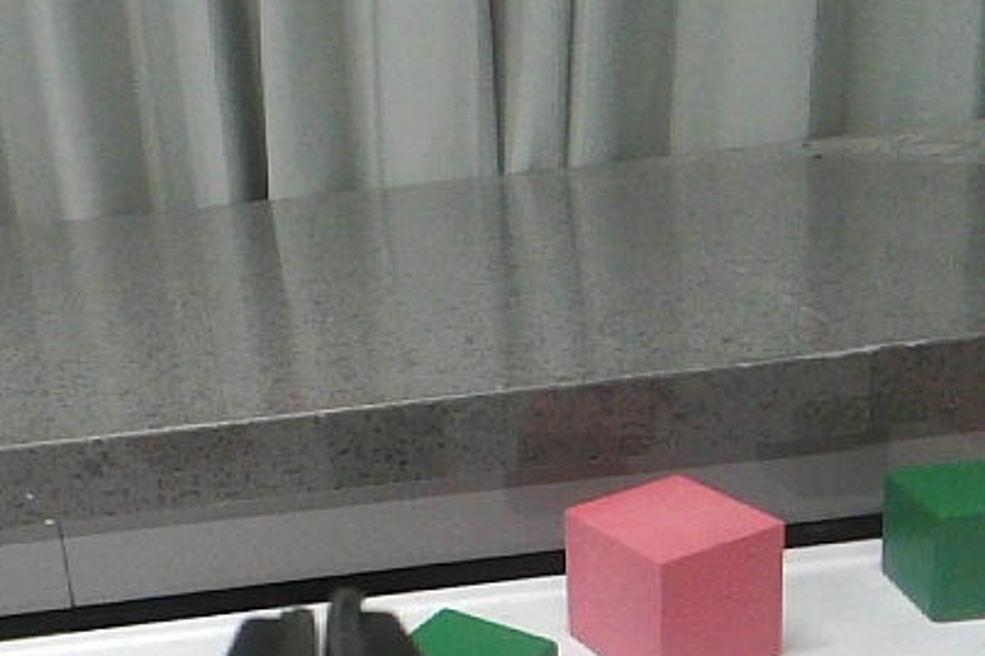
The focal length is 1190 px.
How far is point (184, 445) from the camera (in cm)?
53.5
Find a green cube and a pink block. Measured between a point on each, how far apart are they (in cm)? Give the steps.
Green cube: at (974, 530), depth ≈ 48.1 cm
Pink block: at (674, 564), depth ≈ 44.9 cm
Difference across the image ≈ 12.9 cm
Depth difference = 48.1 - 44.9 = 3.2 cm
Distance = sqrt(difference across the image^2 + depth difference^2) = sqrt(12.9^2 + 3.2^2) = 13.3 cm
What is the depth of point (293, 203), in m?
1.108
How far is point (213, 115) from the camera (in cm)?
111.5
